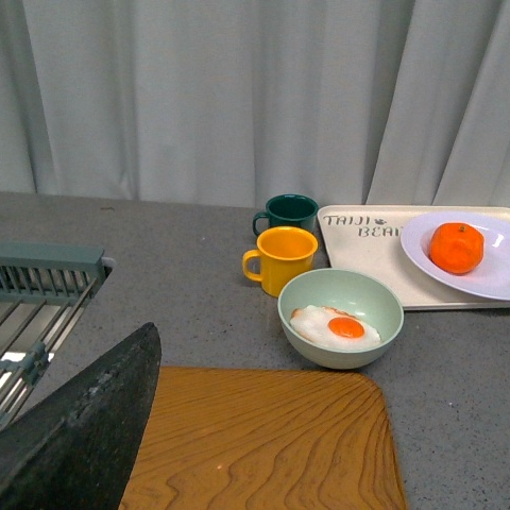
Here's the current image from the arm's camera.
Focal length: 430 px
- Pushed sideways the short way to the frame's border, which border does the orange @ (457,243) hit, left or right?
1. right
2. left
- 1. right
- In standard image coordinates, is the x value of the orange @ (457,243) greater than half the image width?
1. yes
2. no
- 1. yes
